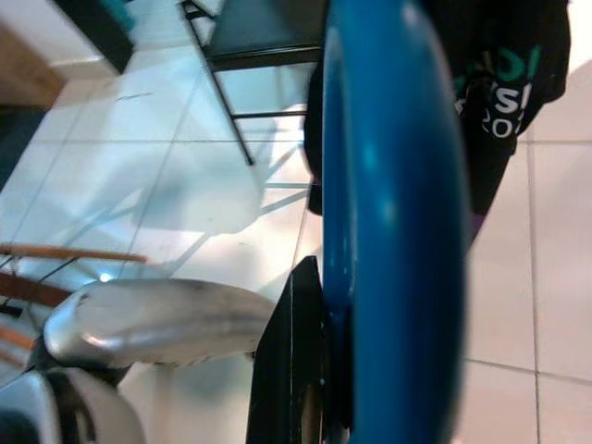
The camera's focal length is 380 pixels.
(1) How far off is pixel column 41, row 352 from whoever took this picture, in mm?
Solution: approximately 332 millimeters
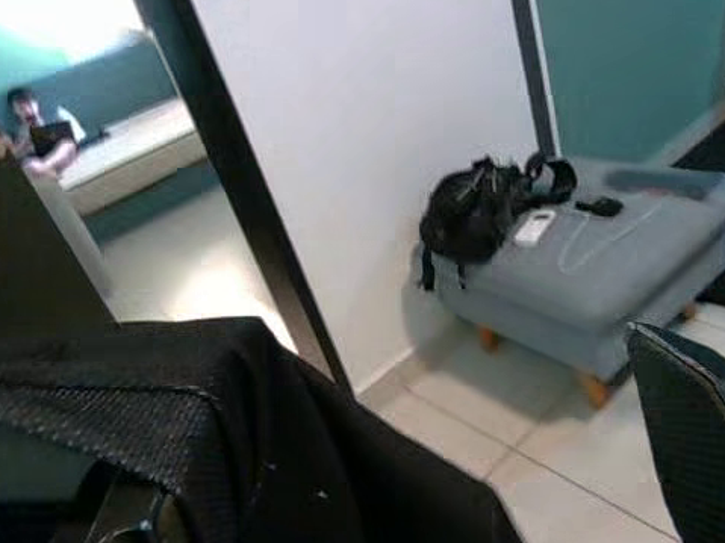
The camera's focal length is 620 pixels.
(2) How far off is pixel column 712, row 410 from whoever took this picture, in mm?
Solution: approximately 80 millimeters
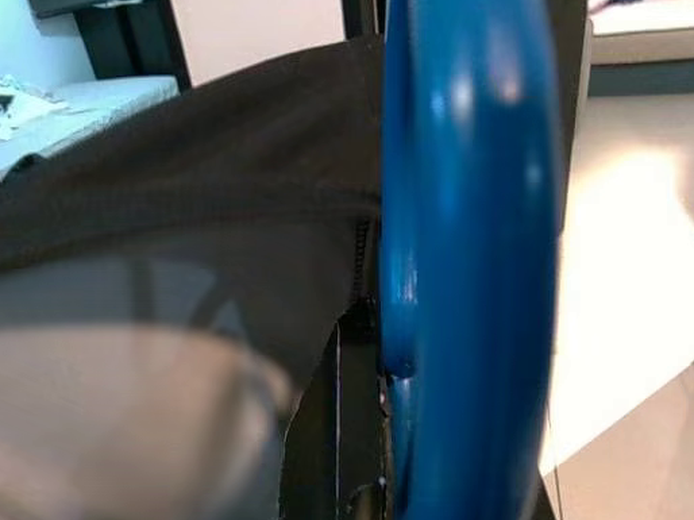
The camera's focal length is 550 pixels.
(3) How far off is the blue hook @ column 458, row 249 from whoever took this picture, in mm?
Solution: approximately 52 millimeters
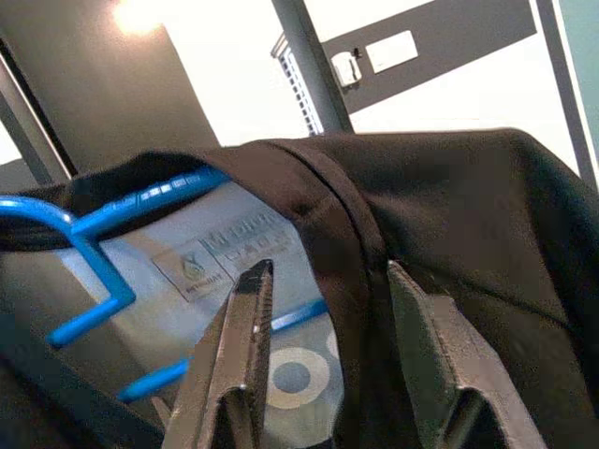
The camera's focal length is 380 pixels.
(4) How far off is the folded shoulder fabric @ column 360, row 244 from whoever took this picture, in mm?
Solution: approximately 105 millimeters
